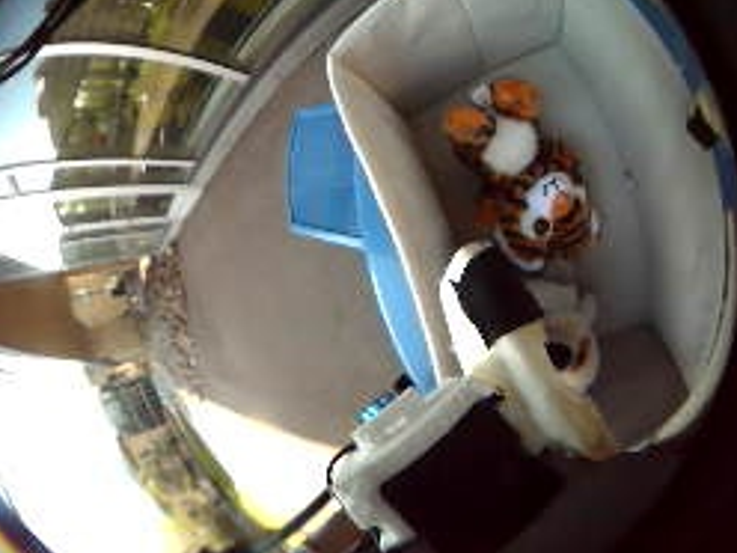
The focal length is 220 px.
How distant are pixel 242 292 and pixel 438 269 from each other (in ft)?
7.29

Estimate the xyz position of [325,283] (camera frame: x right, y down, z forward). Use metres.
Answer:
(-0.268, 0.051, 1.411)

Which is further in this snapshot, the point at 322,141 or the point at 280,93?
the point at 280,93

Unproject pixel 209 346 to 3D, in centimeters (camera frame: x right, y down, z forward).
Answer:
(-243.2, 120.2, 296.9)

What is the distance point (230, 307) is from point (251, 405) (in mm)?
1562

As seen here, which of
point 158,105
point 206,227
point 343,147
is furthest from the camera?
point 206,227

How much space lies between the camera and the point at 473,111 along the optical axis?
5.03 inches

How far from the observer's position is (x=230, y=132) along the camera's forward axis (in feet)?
4.30

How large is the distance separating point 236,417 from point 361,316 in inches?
147.94

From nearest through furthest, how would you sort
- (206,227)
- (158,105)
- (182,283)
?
(158,105) < (206,227) < (182,283)

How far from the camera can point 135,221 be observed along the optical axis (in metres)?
1.82

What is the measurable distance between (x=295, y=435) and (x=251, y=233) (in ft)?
7.47

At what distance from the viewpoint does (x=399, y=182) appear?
14.4 centimetres

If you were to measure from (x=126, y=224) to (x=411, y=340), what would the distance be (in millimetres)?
3494

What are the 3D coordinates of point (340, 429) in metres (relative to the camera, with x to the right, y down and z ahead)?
(-0.191, 1.332, 1.764)

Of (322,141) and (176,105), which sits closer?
(322,141)

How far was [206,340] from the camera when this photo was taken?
300.5 centimetres

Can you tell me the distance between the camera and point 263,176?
144.0 cm

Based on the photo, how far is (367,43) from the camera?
0.10 metres

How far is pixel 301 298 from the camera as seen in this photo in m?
1.56

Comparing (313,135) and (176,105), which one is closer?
(313,135)

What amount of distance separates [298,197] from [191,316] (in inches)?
150.42

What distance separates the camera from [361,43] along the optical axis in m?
0.10
